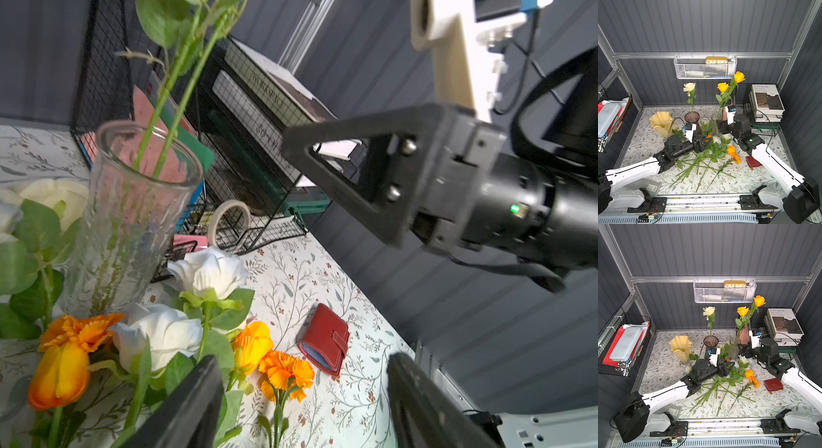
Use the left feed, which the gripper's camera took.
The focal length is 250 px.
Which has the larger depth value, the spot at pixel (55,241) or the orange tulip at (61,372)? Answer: Farther: the spot at pixel (55,241)
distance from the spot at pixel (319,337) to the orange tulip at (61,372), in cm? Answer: 32 cm or so.
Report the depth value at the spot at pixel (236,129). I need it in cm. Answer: It's 51 cm away.
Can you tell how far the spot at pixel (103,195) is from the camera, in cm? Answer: That's 19 cm.
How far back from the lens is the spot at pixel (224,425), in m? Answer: That's 0.25 m.
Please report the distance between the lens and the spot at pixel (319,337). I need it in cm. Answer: About 41 cm from the camera.
